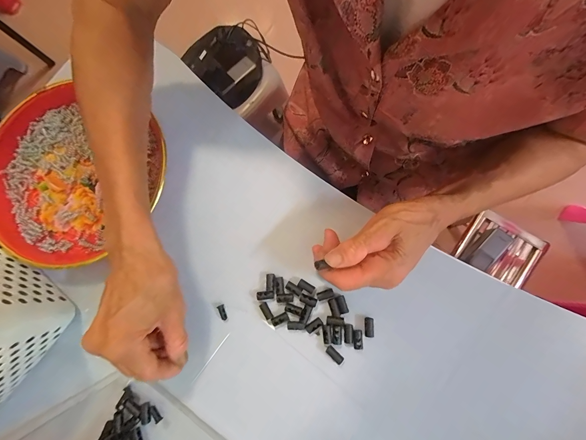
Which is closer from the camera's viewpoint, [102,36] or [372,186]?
[102,36]

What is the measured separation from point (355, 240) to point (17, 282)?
1.115ft

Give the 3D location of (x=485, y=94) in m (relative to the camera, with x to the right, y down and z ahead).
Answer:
(0.145, -0.094, 0.205)

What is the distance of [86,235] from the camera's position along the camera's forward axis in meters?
0.322

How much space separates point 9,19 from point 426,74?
2221 millimetres

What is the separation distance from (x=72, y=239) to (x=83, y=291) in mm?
64

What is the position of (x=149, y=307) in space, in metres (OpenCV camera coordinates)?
(-0.116, 0.070, 0.221)

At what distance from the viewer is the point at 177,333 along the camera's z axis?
248mm

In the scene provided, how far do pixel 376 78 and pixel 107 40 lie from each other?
0.757ft

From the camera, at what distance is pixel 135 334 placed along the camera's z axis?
0.214 m

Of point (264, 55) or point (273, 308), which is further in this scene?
point (264, 55)

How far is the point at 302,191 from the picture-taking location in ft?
1.088

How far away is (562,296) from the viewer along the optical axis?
3.133 ft

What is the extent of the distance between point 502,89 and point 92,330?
35.9 centimetres

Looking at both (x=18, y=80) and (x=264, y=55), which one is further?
(x=18, y=80)

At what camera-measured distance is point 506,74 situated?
0.189m

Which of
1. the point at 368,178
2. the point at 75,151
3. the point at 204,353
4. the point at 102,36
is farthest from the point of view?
the point at 368,178

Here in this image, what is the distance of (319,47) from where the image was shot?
0.803 ft

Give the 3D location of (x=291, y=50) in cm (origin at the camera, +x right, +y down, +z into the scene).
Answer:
(-0.6, -56.6, 91.5)

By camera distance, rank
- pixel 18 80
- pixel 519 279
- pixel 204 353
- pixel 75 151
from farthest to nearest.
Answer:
pixel 18 80, pixel 519 279, pixel 75 151, pixel 204 353

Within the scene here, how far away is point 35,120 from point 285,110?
0.344 meters

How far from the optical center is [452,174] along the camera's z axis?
365 millimetres

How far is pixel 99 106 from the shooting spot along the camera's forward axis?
22.6cm
